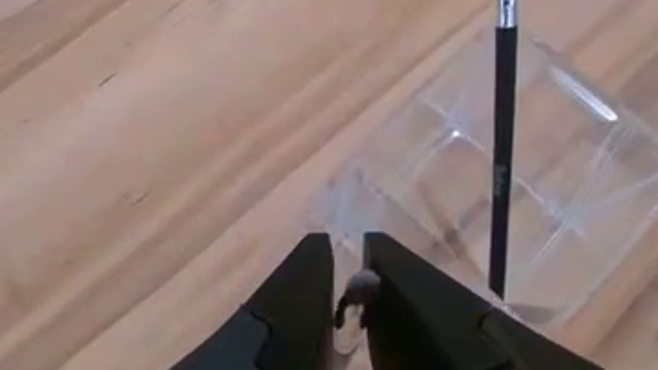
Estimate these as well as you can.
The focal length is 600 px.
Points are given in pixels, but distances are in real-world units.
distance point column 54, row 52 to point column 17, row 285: 10.3 centimetres.
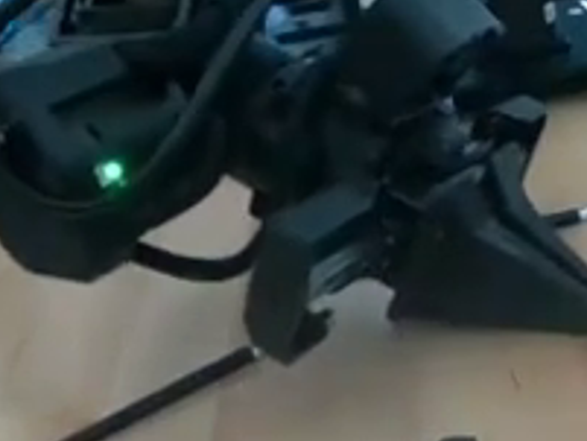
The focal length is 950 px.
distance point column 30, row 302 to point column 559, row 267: 25.5 centimetres.
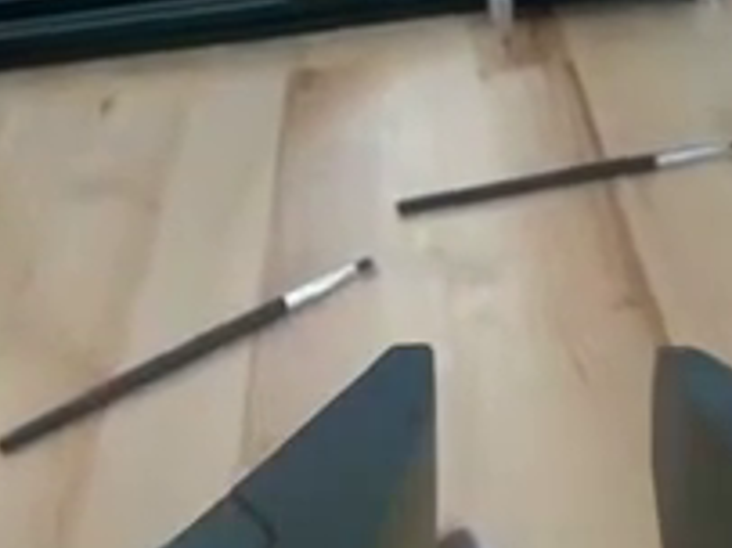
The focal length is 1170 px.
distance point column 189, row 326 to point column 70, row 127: 17.8 centimetres.
